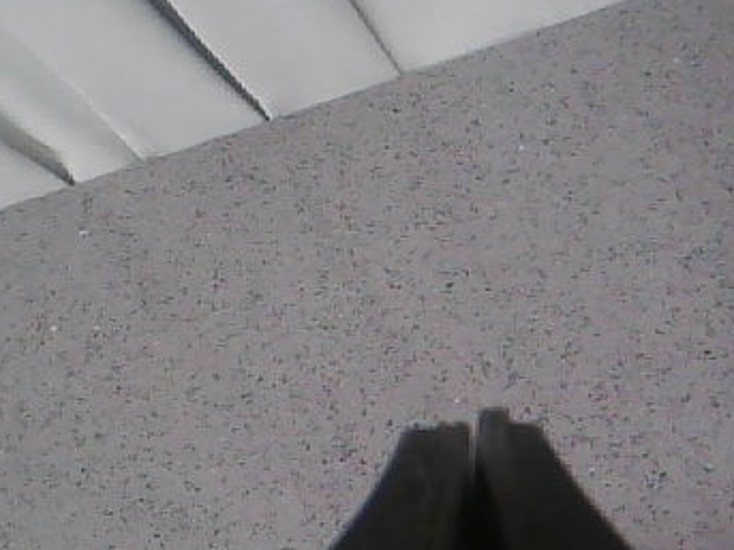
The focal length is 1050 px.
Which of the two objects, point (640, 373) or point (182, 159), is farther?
point (182, 159)

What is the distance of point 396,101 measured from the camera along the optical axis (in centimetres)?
63.3

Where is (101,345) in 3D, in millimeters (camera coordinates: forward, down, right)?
(623, 40, -151)

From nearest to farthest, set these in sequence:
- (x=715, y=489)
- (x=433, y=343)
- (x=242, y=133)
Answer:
(x=715, y=489) → (x=433, y=343) → (x=242, y=133)

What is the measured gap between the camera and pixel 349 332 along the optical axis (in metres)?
0.56

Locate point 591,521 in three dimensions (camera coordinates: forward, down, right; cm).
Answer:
(9.4, 2.2, 2.0)

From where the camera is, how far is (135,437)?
22.78 inches

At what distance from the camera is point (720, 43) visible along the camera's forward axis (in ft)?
1.83

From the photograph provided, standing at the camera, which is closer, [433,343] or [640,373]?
[640,373]

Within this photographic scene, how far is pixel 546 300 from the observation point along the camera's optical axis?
0.52 metres

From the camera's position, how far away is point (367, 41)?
62.1cm

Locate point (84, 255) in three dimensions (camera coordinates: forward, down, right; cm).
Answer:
(66.8, -1.2, -17.2)

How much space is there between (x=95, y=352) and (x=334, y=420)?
16.7cm

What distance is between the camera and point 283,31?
602 mm

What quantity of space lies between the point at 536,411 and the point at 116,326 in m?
0.26

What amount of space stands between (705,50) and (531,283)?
167 mm

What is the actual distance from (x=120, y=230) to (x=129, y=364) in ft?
0.33

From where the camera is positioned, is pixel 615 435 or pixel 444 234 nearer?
pixel 615 435

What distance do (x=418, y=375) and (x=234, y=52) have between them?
0.22 meters

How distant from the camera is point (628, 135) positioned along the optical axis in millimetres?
552

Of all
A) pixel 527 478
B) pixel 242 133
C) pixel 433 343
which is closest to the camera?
pixel 527 478

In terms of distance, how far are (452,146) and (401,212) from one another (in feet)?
0.16

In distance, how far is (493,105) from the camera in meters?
0.60
